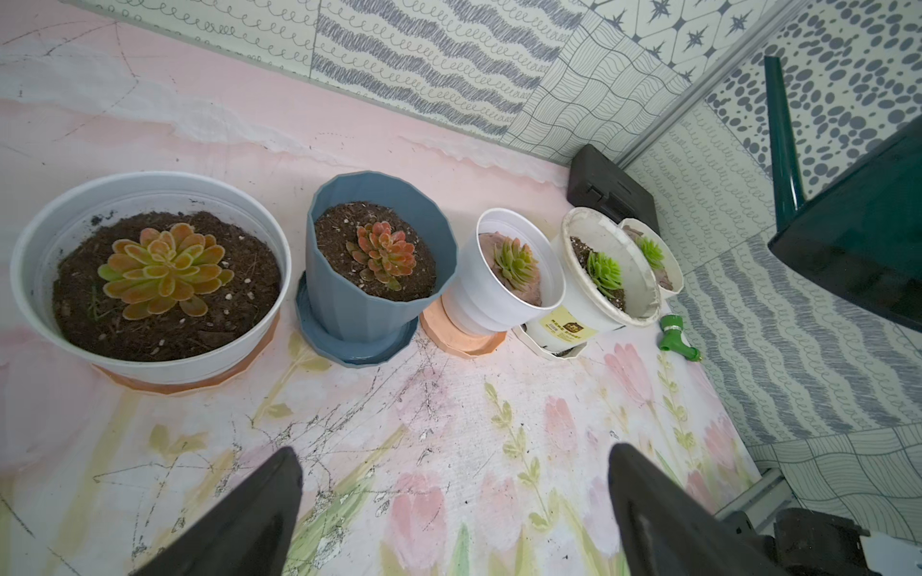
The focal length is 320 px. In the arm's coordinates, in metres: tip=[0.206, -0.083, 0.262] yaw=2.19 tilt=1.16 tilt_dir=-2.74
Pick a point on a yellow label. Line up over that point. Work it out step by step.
Yellow label: pixel (558, 322)
Where the gripper would land: (326, 512)
Offset right in the picture ≈ 0.243 m
Offset up in the picture ≈ 0.198 m
Picture right, in the arm's axes = (cos(yaw), sin(yaw)) = (cos(2.19), sin(2.19)) = (-0.580, 0.814)
Picture up, in the arm's axes = (-sin(yaw), cos(yaw)) = (-0.814, -0.580)
Move = offset right * picture right + offset up * picture up = 0.243 * (-0.580, 0.814) + 0.198 * (-0.814, -0.580) = (-0.302, 0.083) m
New position = tip + move = (0.206, -0.083) + (-0.302, 0.083) = (-0.096, 0.000) m
Distance to move = sqrt((-0.302)^2 + 0.083^2) = 0.313 m
Lined up already (within 0.02 m)? 0.313 >= 0.02, so no
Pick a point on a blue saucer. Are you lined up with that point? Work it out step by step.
Blue saucer: pixel (357, 354)
Where the gripper would land: (326, 512)
Offset right in the picture ≈ 0.001 m
Offset up in the picture ≈ 0.129 m
Picture right, in the arm's axes = (cos(yaw), sin(yaw)) = (cos(2.19), sin(2.19)) = (-0.580, 0.814)
Picture up, in the arm's axes = (-sin(yaw), cos(yaw)) = (-0.814, -0.580)
Move = offset right * picture right + offset up * picture up = 0.001 * (-0.580, 0.814) + 0.129 * (-0.814, -0.580) = (-0.106, -0.074) m
New position = tip + move = (0.206, -0.083) + (-0.106, -0.074) = (0.100, -0.157) m
Distance to move = sqrt((-0.106)^2 + (-0.074)^2) = 0.129 m
Lined up (within 0.02 m)? 0.129 >= 0.02, so no
